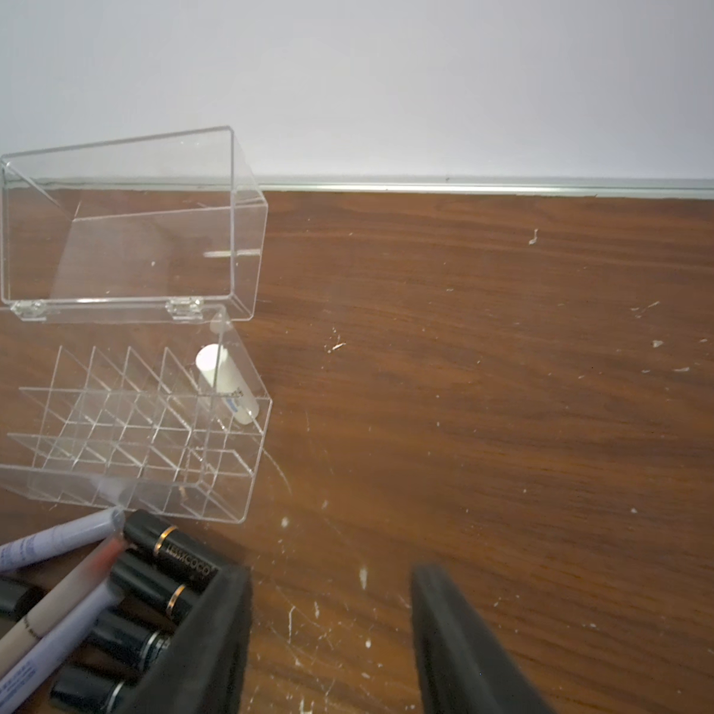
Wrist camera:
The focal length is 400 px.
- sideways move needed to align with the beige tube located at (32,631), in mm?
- It comes to 169 millimetres left.
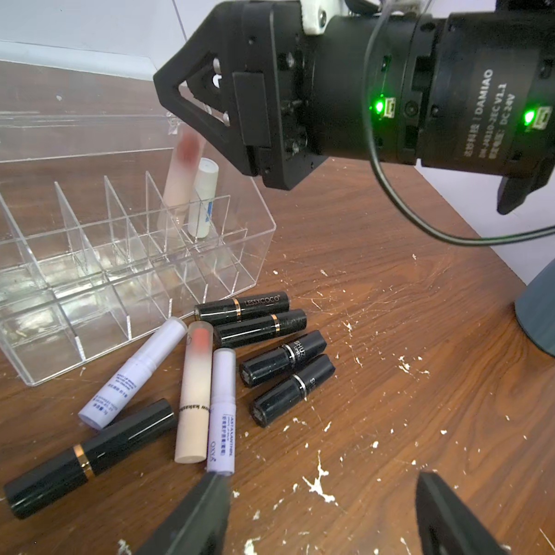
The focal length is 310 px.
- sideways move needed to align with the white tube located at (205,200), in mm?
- It comes to 101 millimetres left.
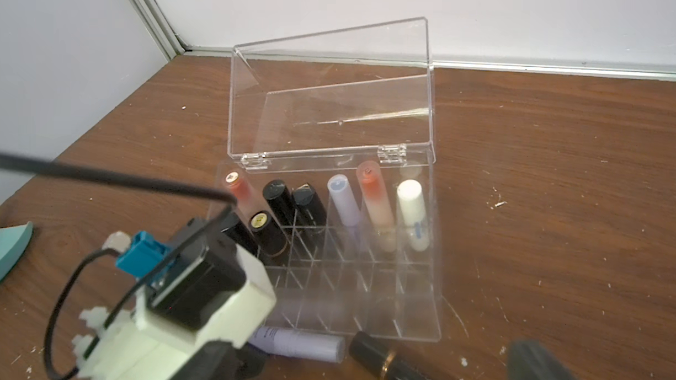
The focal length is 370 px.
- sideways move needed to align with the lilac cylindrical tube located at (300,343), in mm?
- It comes to 42 millimetres left.
